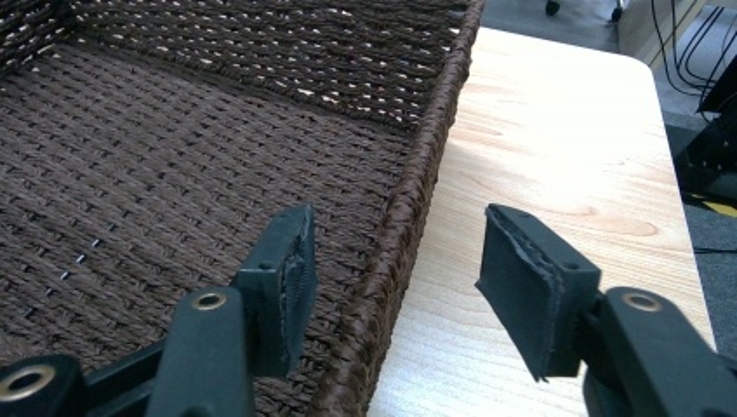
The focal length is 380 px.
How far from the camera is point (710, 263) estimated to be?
0.976 m

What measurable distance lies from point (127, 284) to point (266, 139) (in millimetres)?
126

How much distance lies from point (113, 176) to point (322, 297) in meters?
0.160

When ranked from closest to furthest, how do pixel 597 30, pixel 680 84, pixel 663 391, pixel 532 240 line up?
pixel 663 391 → pixel 532 240 → pixel 680 84 → pixel 597 30

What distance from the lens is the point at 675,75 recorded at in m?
1.355

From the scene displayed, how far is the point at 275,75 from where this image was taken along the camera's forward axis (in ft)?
0.988

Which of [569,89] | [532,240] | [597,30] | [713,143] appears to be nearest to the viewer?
[532,240]

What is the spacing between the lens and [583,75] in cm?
37.0

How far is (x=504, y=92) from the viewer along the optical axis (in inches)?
13.66

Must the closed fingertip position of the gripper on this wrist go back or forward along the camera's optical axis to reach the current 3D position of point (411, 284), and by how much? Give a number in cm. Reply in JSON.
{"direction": "forward", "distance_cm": 11.5}

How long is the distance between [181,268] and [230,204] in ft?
0.157

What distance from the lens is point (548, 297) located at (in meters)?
0.074

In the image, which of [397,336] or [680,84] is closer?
[397,336]

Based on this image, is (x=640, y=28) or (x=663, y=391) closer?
(x=663, y=391)

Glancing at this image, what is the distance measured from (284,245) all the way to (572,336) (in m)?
0.061

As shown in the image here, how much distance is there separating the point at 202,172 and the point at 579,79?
1.157 feet

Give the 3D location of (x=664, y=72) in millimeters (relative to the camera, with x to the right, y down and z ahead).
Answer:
(1064, -490, 1334)

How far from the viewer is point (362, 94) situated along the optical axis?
28.4 cm

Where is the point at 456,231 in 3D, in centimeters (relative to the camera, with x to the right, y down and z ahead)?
(5.9, 1.5, 25.0)

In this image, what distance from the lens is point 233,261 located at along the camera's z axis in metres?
0.211

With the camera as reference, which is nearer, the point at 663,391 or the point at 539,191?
the point at 663,391

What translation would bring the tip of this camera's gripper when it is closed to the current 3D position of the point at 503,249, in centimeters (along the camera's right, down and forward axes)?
(2.4, 0.1, -2.2)

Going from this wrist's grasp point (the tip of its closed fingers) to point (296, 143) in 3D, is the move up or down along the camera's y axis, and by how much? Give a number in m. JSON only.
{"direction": "up", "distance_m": 0.055}

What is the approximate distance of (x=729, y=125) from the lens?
1.040 m

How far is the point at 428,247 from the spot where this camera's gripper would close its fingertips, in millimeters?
135

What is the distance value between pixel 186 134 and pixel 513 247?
25.0 cm

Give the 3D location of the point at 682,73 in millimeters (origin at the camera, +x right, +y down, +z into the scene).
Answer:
(1151, -494, 1364)
